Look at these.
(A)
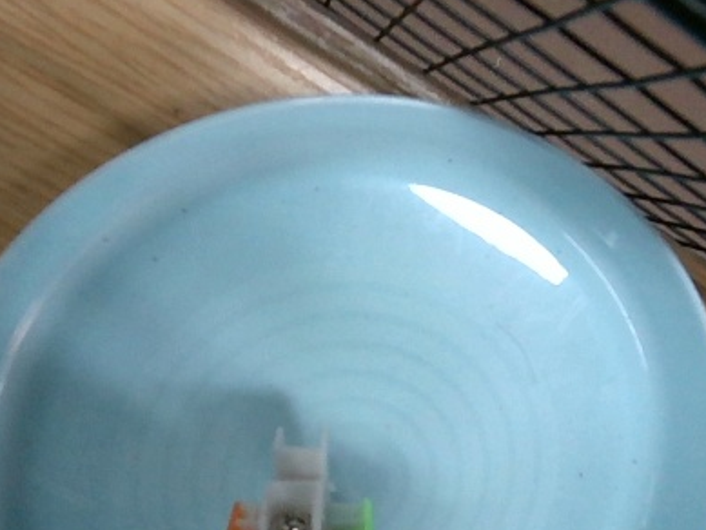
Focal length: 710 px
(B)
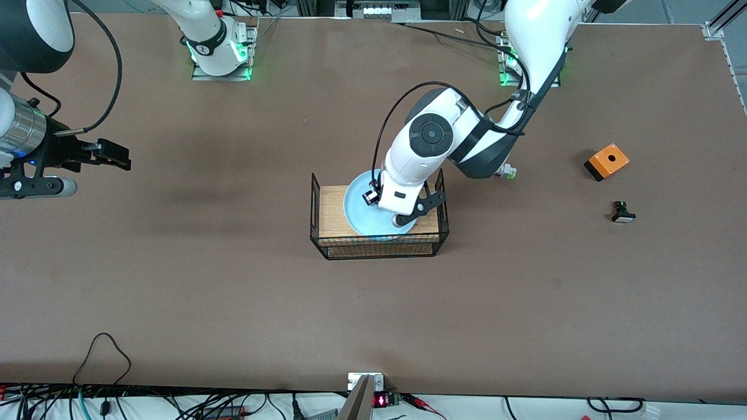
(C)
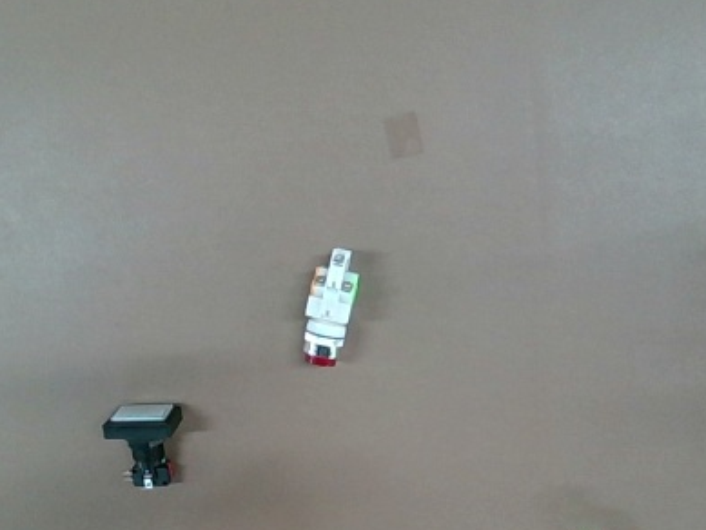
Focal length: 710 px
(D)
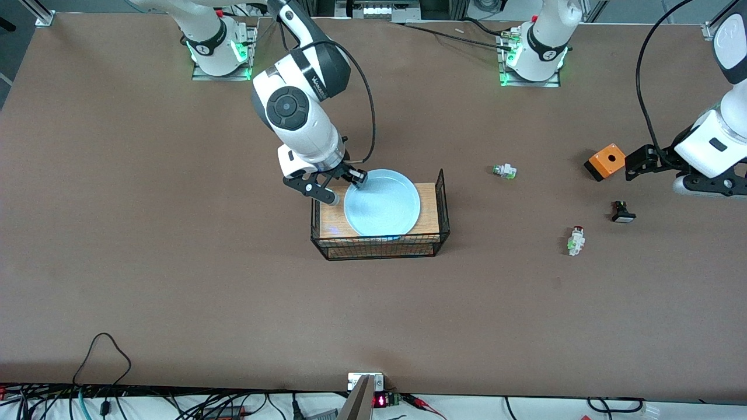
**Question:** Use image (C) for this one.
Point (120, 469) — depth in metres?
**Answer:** 0.533

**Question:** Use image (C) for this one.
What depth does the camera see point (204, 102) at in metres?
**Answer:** 0.518

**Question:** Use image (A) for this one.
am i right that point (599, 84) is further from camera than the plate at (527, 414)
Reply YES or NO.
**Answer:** NO

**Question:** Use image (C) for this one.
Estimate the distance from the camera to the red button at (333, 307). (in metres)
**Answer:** 0.484

